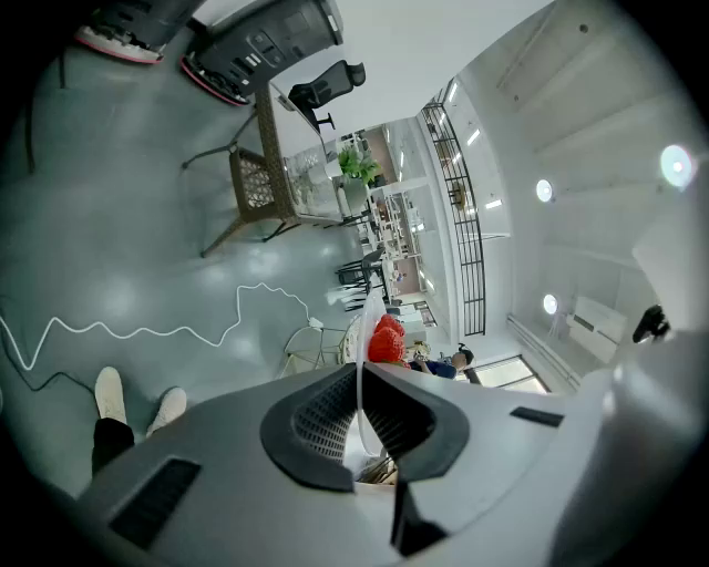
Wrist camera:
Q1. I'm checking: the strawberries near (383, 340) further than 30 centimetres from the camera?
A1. No

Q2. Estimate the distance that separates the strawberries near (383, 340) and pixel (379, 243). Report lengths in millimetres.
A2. Around 5046 millimetres, point to point.

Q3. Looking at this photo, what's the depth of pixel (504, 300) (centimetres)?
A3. That's 466.2 centimetres.

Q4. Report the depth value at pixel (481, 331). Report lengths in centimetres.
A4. It's 498.8 centimetres away.

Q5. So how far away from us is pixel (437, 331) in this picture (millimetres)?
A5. I'd estimate 5410 millimetres.

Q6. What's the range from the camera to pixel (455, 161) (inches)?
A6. About 160.2 inches.

